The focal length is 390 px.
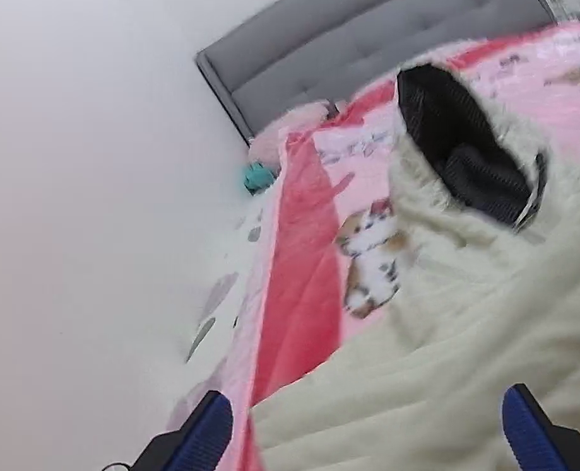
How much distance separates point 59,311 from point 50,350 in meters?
0.071

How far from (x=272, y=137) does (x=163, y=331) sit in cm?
97.8

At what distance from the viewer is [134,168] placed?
928 mm

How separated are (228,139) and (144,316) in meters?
1.069

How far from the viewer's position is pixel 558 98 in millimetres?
601

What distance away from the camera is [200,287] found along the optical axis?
94.7cm

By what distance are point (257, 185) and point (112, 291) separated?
0.889 m

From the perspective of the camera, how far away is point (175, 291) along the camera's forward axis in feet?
2.778

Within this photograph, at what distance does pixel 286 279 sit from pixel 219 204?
70.1 cm

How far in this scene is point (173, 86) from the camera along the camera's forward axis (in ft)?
4.469

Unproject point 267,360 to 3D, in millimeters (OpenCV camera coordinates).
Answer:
(-32, 161, 487)

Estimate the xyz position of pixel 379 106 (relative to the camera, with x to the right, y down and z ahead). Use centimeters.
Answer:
(29.0, -45.5, 127.0)

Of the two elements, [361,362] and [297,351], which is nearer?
[361,362]

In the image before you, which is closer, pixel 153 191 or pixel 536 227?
pixel 536 227

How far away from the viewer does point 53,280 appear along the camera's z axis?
558 mm

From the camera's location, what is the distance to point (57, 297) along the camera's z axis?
0.548 metres

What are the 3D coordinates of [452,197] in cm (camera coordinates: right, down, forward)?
(17.4, -4.6, 39.7)

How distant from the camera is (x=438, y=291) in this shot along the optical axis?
12.05 inches

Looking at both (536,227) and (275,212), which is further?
(275,212)

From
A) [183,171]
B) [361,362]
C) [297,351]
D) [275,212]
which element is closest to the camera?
[361,362]

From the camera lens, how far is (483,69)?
1.015 metres

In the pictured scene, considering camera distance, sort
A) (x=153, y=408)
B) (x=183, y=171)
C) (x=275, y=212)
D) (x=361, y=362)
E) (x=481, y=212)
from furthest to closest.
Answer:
(x=183, y=171) > (x=275, y=212) > (x=153, y=408) > (x=481, y=212) > (x=361, y=362)

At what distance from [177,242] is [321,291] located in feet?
1.784
